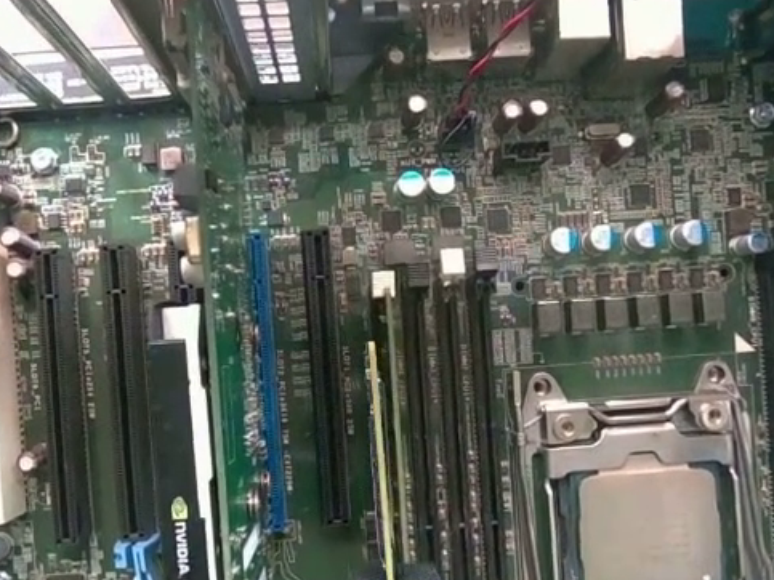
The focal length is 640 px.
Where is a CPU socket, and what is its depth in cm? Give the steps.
Location: (645, 483)
Edge pixels: (532, 532), (762, 517)
Size in the image = sqrt((762 - 532)**2 + (532 - 517)**2) = 230 px
Real size ~ 7.4 cm
Depth = focal length * real size / size in the image = 640 * 7.4 / 230 = 20.6 cm
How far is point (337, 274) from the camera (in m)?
0.20
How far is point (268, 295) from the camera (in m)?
0.20
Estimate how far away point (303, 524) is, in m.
0.20
